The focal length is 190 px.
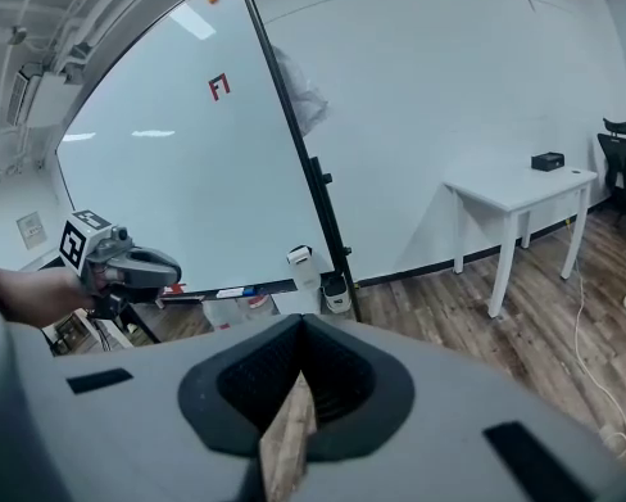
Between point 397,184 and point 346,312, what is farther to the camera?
point 346,312

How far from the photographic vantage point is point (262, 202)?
1.568ft

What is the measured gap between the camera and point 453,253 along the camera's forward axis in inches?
57.57

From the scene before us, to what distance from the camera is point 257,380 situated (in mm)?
71

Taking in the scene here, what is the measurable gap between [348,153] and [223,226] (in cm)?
99.8

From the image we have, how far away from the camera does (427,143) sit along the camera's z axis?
1.083 m

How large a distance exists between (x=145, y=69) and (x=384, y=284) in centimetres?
194.8

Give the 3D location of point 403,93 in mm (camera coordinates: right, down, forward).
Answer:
(603, -985, 943)

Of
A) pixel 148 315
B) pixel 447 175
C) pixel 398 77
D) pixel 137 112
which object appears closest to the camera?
pixel 137 112

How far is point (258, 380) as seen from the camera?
72mm

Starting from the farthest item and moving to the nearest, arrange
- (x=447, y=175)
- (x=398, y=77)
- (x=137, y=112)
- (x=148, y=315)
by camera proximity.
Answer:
(x=148, y=315) > (x=447, y=175) > (x=398, y=77) > (x=137, y=112)

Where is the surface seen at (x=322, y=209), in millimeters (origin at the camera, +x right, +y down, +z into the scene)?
(24, -101, 471)

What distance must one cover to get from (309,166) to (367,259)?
4.132 ft

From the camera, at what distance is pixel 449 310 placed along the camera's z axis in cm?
122.3

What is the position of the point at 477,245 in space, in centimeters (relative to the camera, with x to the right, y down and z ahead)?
(142.7, -0.3, 142.0)

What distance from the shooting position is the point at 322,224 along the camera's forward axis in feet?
1.618

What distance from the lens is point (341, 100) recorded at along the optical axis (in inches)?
39.67

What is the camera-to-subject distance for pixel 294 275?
0.509m

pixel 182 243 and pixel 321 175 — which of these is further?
pixel 182 243

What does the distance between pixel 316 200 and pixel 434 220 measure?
50.32 inches

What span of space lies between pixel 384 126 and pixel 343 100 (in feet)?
1.030

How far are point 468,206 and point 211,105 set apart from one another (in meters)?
1.734

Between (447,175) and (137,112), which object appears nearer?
(137,112)
